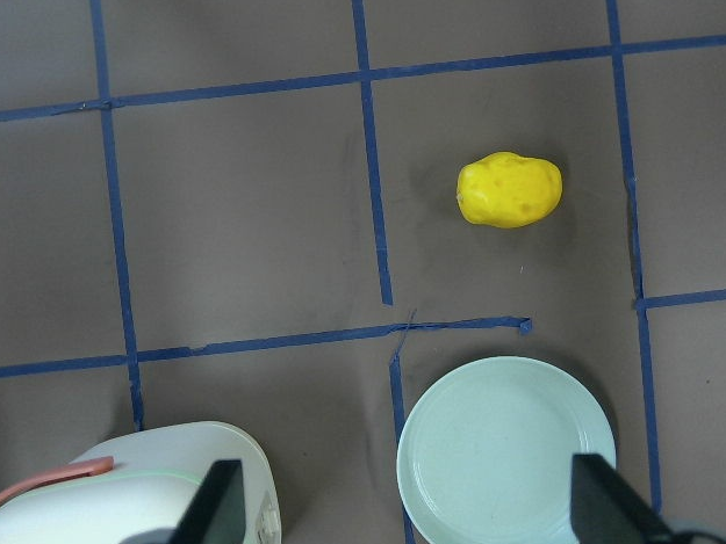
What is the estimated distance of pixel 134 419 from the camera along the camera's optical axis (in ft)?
1.62

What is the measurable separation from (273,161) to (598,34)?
0.32 meters

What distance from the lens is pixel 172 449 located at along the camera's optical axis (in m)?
0.40

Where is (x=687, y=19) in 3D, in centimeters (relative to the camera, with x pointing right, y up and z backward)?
(29.4, 23.0, -48.7)

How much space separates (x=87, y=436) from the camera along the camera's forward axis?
1.627 ft

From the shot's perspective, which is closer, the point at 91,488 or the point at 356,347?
the point at 91,488

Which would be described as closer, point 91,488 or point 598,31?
point 91,488

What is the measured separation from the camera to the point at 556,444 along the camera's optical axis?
48.8 cm

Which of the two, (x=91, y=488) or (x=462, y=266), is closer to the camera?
(x=91, y=488)

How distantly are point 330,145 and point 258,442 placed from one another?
0.916ft

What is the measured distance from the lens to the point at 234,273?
0.49 metres

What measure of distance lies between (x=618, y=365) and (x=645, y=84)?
0.846 ft

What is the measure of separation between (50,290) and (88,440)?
14.3 cm

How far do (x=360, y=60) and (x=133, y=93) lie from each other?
20.8 centimetres

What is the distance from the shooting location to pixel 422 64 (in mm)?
488

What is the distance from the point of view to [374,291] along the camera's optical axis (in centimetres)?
49.2

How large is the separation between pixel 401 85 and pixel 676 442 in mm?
413

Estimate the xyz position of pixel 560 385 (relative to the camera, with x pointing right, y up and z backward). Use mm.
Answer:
(175, -101, -479)

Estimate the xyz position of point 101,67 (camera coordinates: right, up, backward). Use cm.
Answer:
(-23.6, 18.5, -48.8)

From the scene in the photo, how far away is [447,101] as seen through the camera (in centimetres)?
48.8

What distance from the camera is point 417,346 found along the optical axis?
19.44 inches
